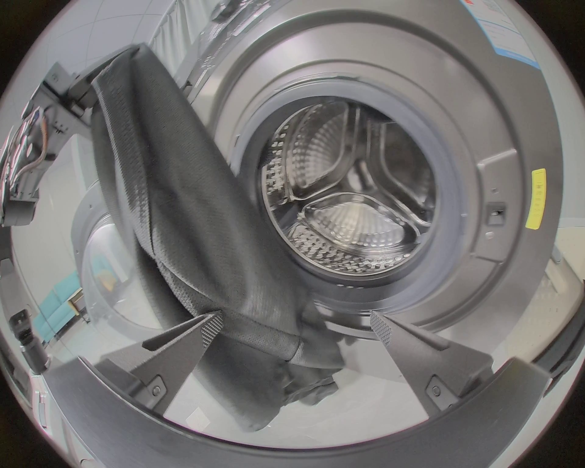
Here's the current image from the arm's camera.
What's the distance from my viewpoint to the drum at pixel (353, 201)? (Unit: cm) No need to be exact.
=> 45 centimeters
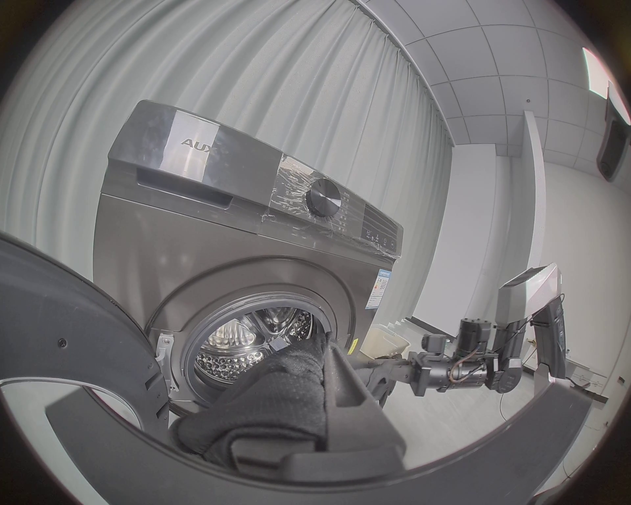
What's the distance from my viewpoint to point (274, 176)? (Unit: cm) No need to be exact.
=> 22 centimeters
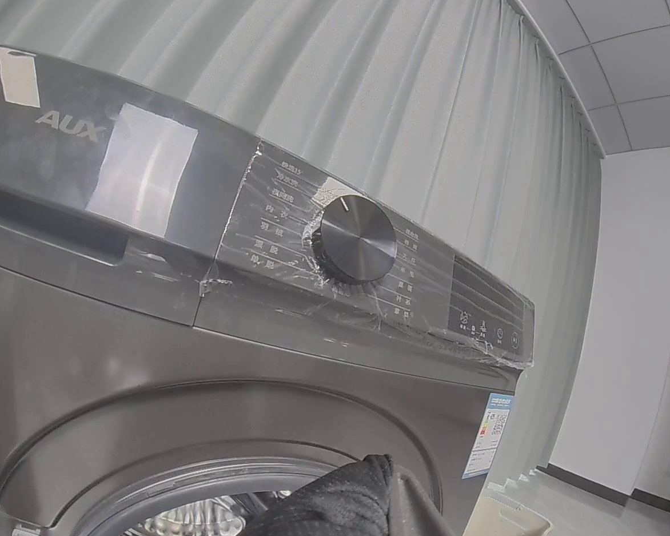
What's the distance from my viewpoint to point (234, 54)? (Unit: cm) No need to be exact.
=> 68 centimeters
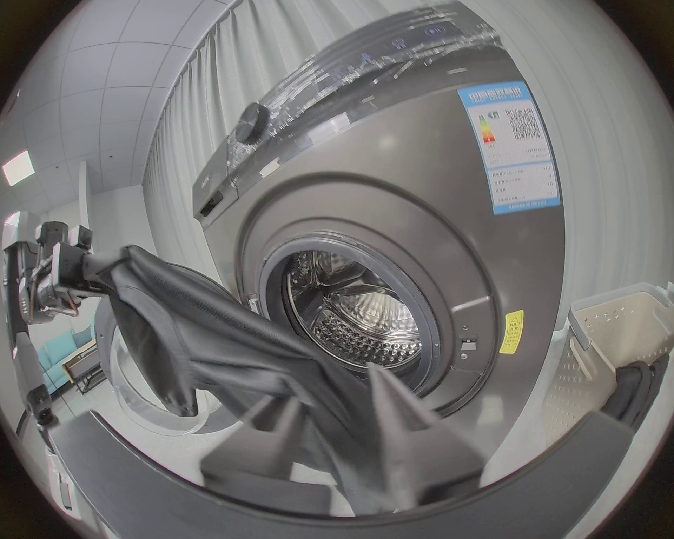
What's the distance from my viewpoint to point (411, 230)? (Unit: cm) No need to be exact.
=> 17 centimeters
